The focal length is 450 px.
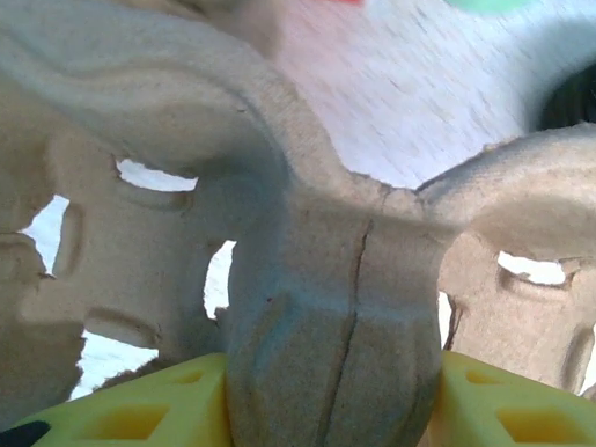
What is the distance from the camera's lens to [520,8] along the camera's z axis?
12.10 inches

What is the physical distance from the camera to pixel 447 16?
1.005 feet

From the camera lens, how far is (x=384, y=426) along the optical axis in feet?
0.26

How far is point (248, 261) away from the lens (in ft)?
0.29

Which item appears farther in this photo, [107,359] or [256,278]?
[107,359]

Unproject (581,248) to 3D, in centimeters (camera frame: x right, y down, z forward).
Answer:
(5.7, 0.5, 8.7)

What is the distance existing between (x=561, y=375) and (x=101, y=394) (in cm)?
9.4

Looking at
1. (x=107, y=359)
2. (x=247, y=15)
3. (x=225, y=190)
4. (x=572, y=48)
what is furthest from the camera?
(x=572, y=48)

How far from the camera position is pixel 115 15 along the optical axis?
7.0cm

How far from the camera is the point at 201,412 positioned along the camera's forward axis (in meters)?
0.07

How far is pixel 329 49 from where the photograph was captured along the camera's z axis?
0.993ft

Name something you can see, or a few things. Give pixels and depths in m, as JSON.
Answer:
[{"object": "brown moulded-pulp cup carrier", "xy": [302, 143], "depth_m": 0.071}]

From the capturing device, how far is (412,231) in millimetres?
74

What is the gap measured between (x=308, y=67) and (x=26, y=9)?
0.25 m

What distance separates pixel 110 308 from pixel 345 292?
0.191ft

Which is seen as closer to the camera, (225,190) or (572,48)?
(225,190)

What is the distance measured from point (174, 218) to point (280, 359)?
41 mm

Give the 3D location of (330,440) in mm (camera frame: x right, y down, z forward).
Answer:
(6, 38, 79)
